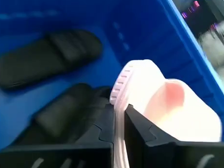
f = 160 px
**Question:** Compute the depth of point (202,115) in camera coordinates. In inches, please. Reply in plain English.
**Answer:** Along the camera's viewing axis, point (202,115) is 6.0in out.

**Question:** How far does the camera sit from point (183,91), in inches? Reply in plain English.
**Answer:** Point (183,91) has a depth from the camera of 5.7in.

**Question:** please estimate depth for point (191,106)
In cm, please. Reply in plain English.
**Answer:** The range from the camera to point (191,106) is 15.2cm.

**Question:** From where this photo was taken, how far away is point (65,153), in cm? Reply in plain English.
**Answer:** The depth of point (65,153) is 3.4cm.

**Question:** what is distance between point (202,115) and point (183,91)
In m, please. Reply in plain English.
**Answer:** From point (202,115) to point (183,91) it is 0.033m.

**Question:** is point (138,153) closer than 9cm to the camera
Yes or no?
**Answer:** yes

